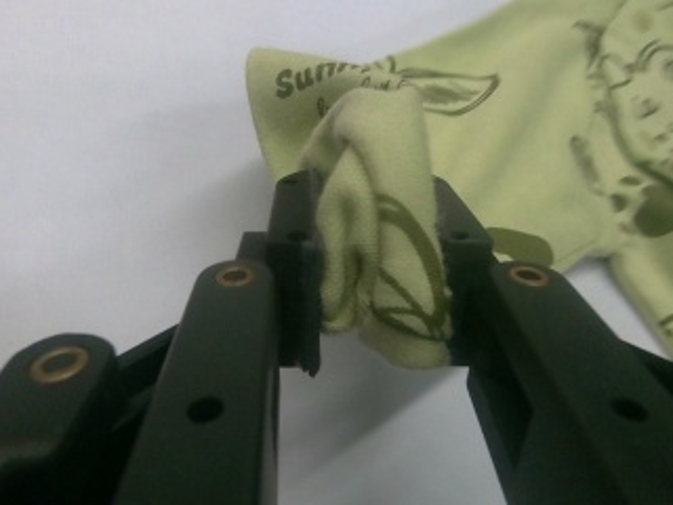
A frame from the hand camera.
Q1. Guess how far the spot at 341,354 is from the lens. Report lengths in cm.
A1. approx. 13.8cm

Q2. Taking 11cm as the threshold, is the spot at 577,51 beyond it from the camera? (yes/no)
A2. yes

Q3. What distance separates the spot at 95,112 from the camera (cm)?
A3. approx. 15.9cm

